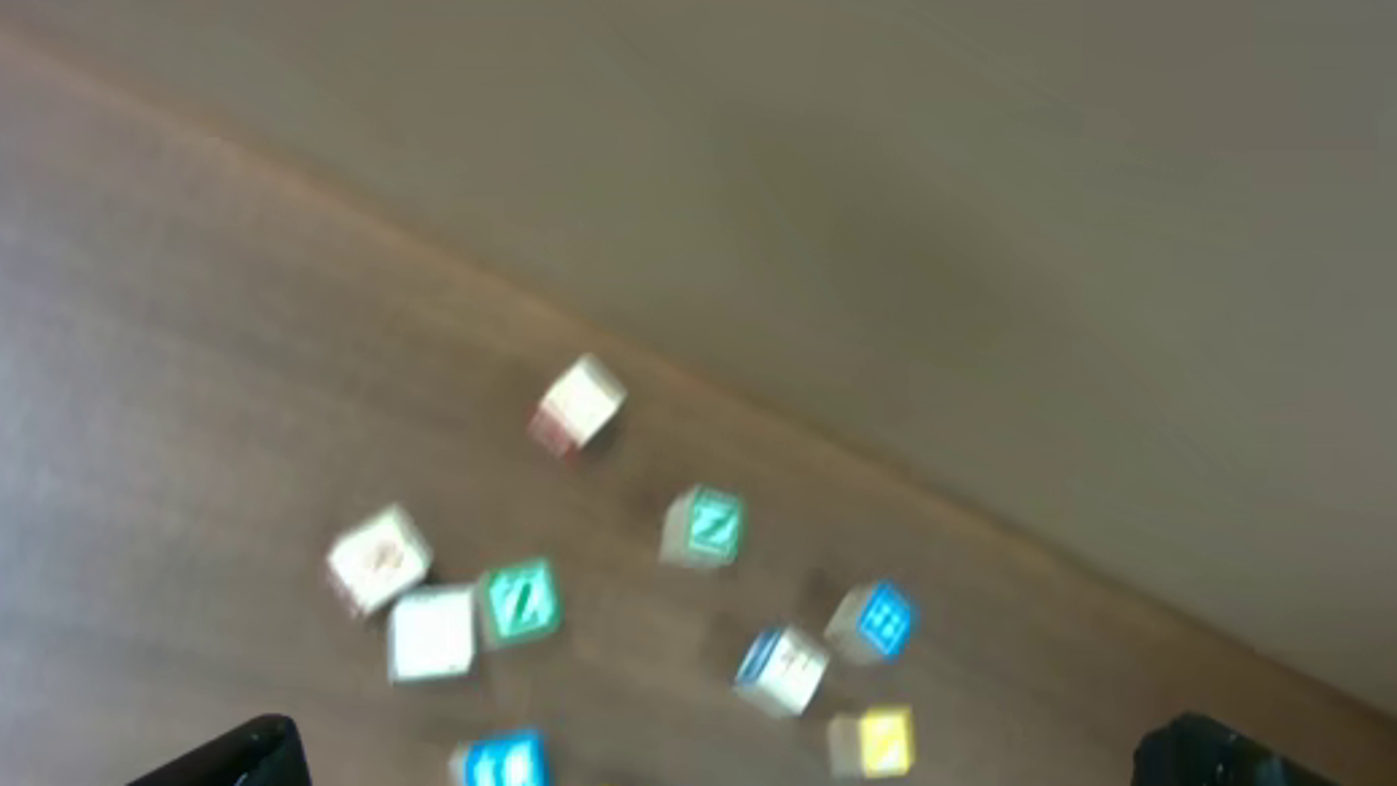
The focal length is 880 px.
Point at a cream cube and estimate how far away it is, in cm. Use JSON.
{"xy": [380, 555], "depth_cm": 36.5}
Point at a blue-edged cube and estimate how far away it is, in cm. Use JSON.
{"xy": [873, 625], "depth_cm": 47.2}
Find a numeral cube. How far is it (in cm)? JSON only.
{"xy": [502, 784], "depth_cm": 35.9}
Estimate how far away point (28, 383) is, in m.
0.35
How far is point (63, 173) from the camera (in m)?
0.38
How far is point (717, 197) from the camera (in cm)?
38.1
